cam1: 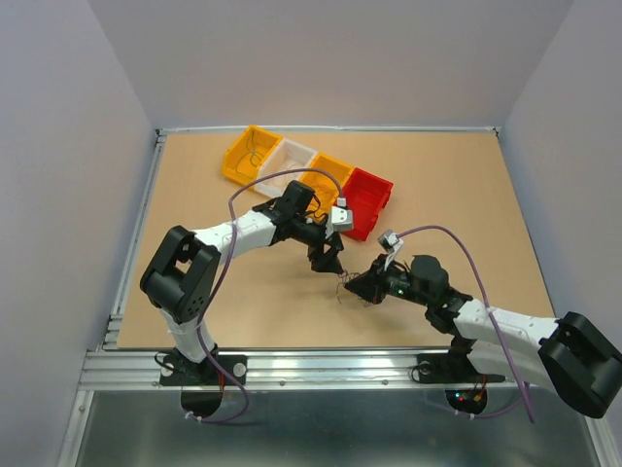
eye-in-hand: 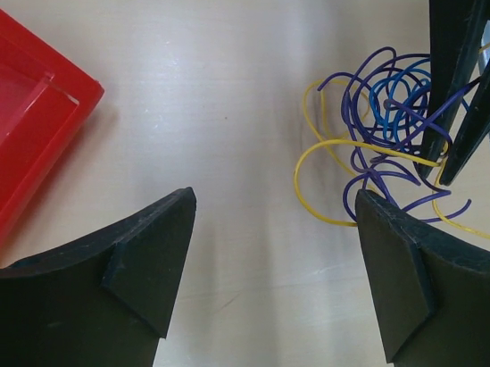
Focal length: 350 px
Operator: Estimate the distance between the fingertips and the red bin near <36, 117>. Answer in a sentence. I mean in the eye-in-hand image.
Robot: That's about 13.0 centimeters.
